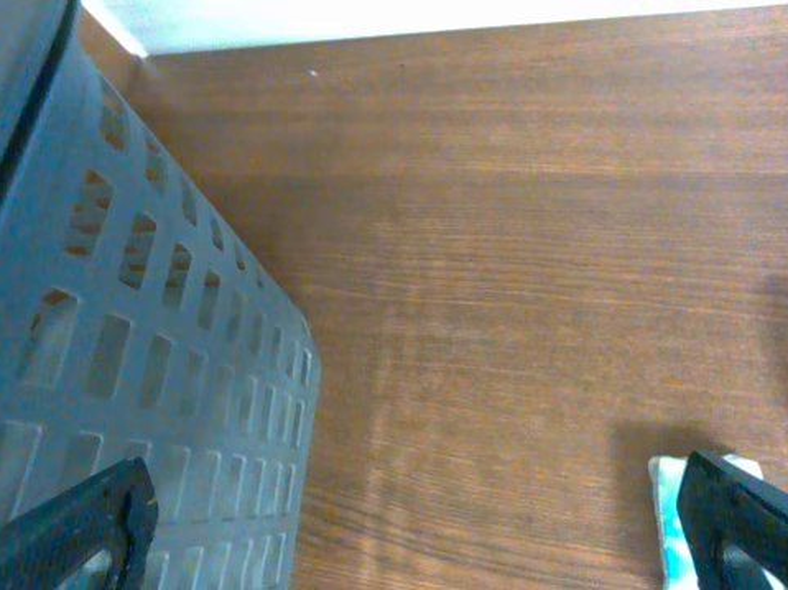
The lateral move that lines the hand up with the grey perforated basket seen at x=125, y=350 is 9.2cm left.
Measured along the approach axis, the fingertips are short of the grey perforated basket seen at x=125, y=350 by 7.1cm.
